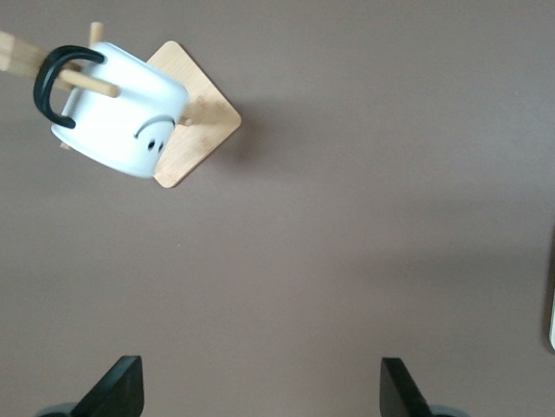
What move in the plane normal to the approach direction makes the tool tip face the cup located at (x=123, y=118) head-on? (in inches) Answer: 4.8 inches to the left / 5.3 inches up.
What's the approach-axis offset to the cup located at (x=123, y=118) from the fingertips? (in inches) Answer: 6.7 inches.
